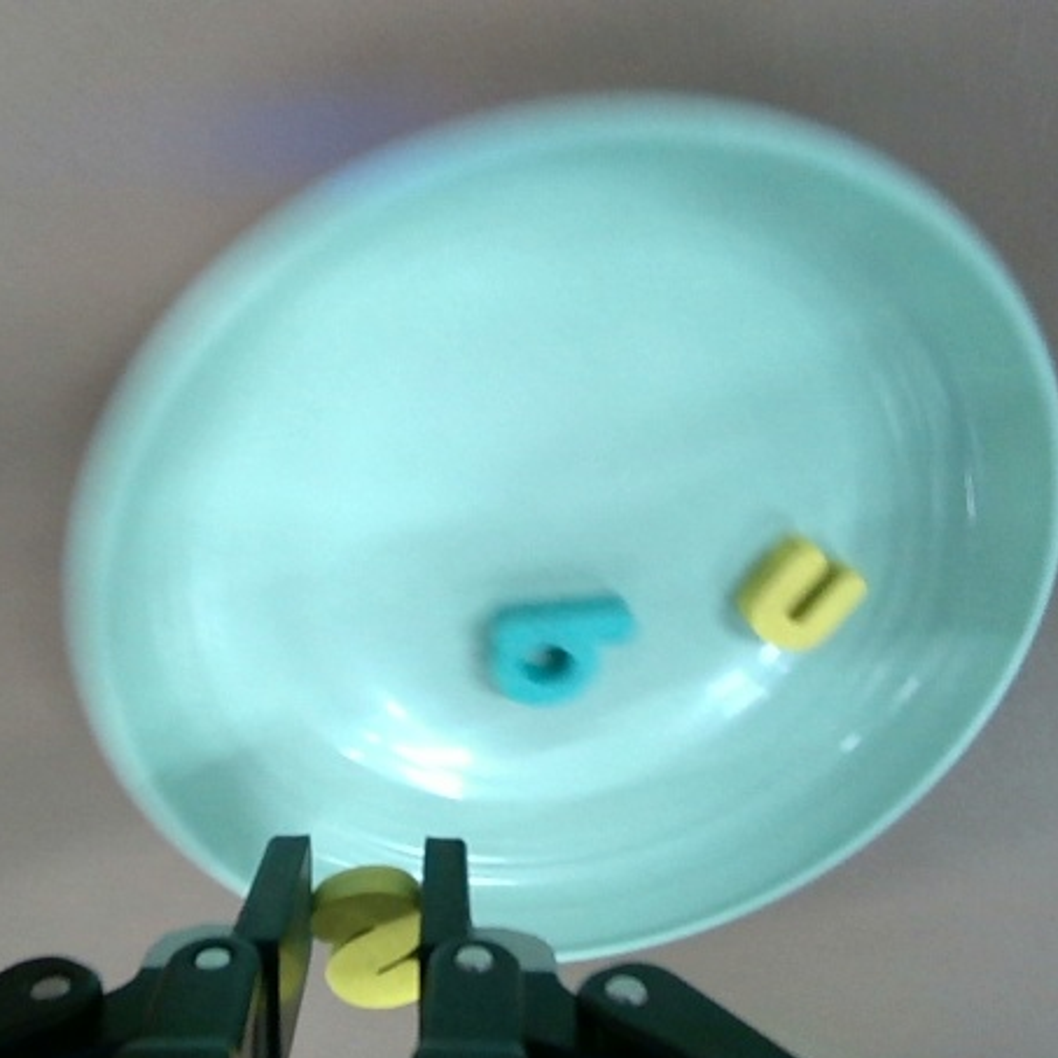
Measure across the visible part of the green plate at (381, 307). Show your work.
Actual span ~ 19.6 cm
Edge pixels: (107, 417), (1041, 617)
Span in pixels = sqrt((1041 - 107)**2 + (617 - 417)**2) = 955 px
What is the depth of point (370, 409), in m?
0.17
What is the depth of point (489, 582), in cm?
19.8
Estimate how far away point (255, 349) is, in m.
0.16
